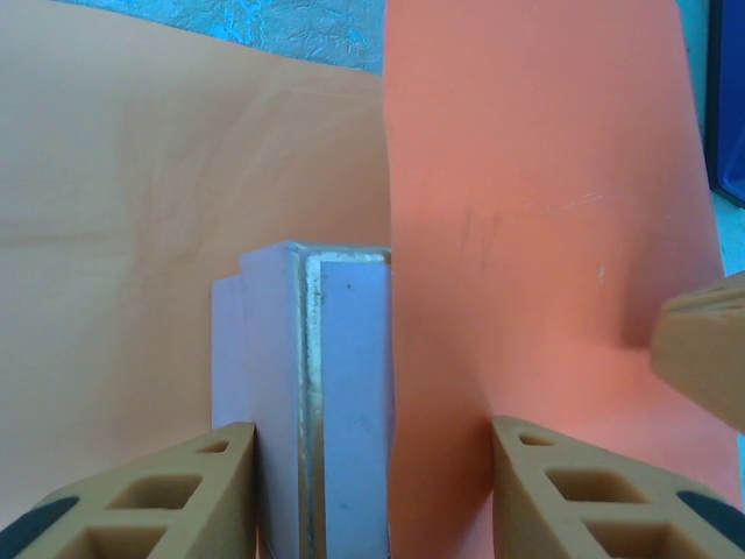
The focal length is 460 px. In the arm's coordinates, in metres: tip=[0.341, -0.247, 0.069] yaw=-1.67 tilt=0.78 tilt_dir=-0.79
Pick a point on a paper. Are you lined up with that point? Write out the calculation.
Paper: pixel (167, 151)
Spot straight below the gripper: (371, 442)
Offset right in the image ≈ -0.036 m
Offset up in the image ≈ 0.073 m
Image right, in the arm's axes = (cos(yaw), sin(yaw)) = (cos(-1.67), sin(-1.67)) = (-0.099, -0.995)
Image up, in the arm's axes = (-sin(yaw), cos(yaw)) = (0.995, -0.099)
Move = offset right × image right + offset up × image up = -0.036 × (-0.099, -0.995) + 0.073 × (0.995, -0.099) = (0.076, 0.029) m
Target = tip + move = (0.341, -0.247) + (0.076, 0.029) = (0.417, -0.218) m
Length of the move = √(0.076² + 0.029²) = 0.081 m
Lined up (within 0.02 m)? 0.081 ≥ 0.02, so no
